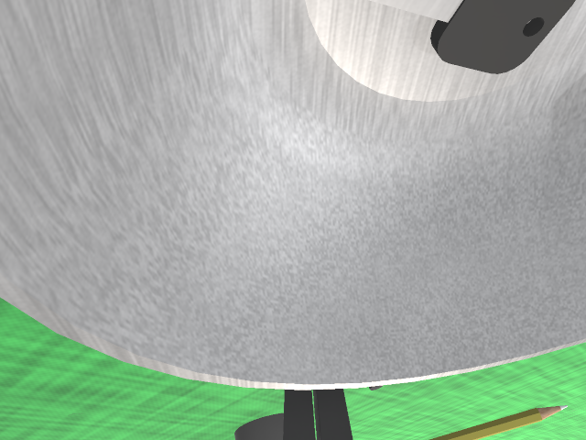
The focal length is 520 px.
**Question:** Tell me the depth offset from the key near <486, 29> to the pencil near <503, 424>. Give it in mm. Tell me briefly.
**Answer:** The pencil near <503, 424> is farther by 313 mm.

**Question:** Tell me the depth offset from pixel <190, 367> to pixel <498, 276>. Give it in mm. Tell me briefly.
**Answer:** Pixel <498, 276> is farther by 39 mm.

**Question:** Tell me the depth offset from pixel <230, 1> to pixel <7, 396>. Give it in mm. Tell me briefly.
**Answer:** Pixel <7, 396> is farther by 111 mm.

**Question:** Tell me the depth offset from pixel <255, 377> to pixel <382, 410>. Give it in mm. Tell me briefly.
**Answer:** Pixel <382, 410> is farther by 221 mm.

**Question:** Estimate the real-world distance between the pencil near <503, 424> and the key near <486, 29>. Give it in mm. Tell me briefly.
**Answer:** Just about 389 mm.

**Question:** what is distance of pixel <120, 429> to the camera
Give it in mm. Tell me briefly.
**Answer:** Around 251 mm.

